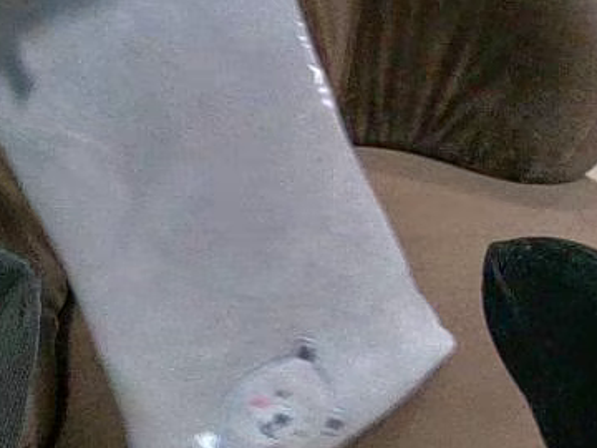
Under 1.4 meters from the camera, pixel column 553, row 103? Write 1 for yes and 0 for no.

1

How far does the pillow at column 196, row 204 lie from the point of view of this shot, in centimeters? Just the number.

44.4

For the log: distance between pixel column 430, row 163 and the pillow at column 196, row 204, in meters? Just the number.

0.388

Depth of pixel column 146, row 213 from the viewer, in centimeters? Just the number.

43.1

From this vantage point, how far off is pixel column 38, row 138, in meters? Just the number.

0.399

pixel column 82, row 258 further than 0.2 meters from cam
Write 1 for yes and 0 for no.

1

